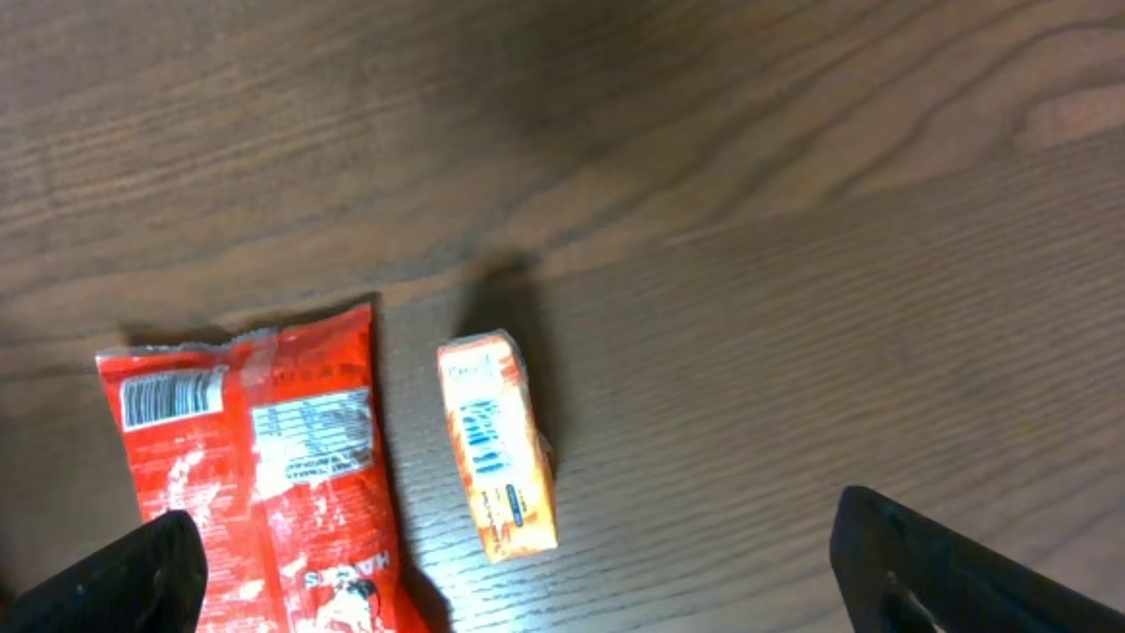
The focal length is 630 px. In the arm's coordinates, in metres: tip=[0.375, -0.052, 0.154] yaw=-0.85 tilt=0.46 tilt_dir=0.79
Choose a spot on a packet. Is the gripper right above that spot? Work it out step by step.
Packet: at (493, 431)
Going straight down, the gripper lands at: (515, 441)
Offset right in the picture ≈ -0.007 m
Offset up in the picture ≈ 0.003 m
Picture right, in the arm's axes = (cos(yaw), sin(yaw)) = (cos(-0.85), sin(-0.85)) = (0.660, -0.751)
Picture up, in the arm's axes = (-sin(yaw), cos(yaw)) = (0.751, 0.660)
Move = offset right × picture right + offset up × picture up = -0.007 × (0.660, -0.751) + 0.003 × (0.751, 0.660) = (-0.002, 0.007) m
Target = tip + move = (0.375, -0.052) + (-0.002, 0.007) = (0.373, -0.045) m
Length of the move = √((-0.002)² + 0.007²) = 0.007 m
Lined up (within 0.02 m)? 0.007 < 0.02, so yes
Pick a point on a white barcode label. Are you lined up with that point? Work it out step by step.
White barcode label: at (166, 396)
Going straight down, the gripper lands at: (515, 441)
Offset right in the picture ≈ -0.131 m
Offset up in the picture ≈ 0.011 m
Picture right, in the arm's axes = (cos(yaw), sin(yaw)) = (cos(-0.85), sin(-0.85)) = (0.660, -0.751)
Picture up, in the arm's axes = (-sin(yaw), cos(yaw)) = (0.751, 0.660)
Move = offset right × picture right + offset up × picture up = -0.131 × (0.660, -0.751) + 0.011 × (0.751, 0.660) = (-0.078, 0.106) m
Target = tip + move = (0.375, -0.052) + (-0.078, 0.106) = (0.297, 0.054) m
Length of the move = √((-0.078)² + 0.106²) = 0.132 m
Lined up (within 0.02 m)? 0.132 ≥ 0.02, so no
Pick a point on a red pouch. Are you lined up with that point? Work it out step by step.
Red pouch: at (244, 415)
Going straight down, the gripper lands at: (515, 441)
Offset right in the picture ≈ -0.101 m
Offset up in the picture ≈ 0.005 m
Picture right, in the arm's axes = (cos(yaw), sin(yaw)) = (cos(-0.85), sin(-0.85)) = (0.660, -0.751)
Picture up, in the arm's axes = (-sin(yaw), cos(yaw)) = (0.751, 0.660)
Move = offset right × picture right + offset up × picture up = -0.101 × (0.660, -0.751) + 0.005 × (0.751, 0.660) = (-0.063, 0.079) m
Target = tip + move = (0.375, -0.052) + (-0.063, 0.079) = (0.312, 0.027) m
Length of the move = √((-0.063)² + 0.079²) = 0.101 m
Lined up (within 0.02 m)? 0.101 ≥ 0.02, so no
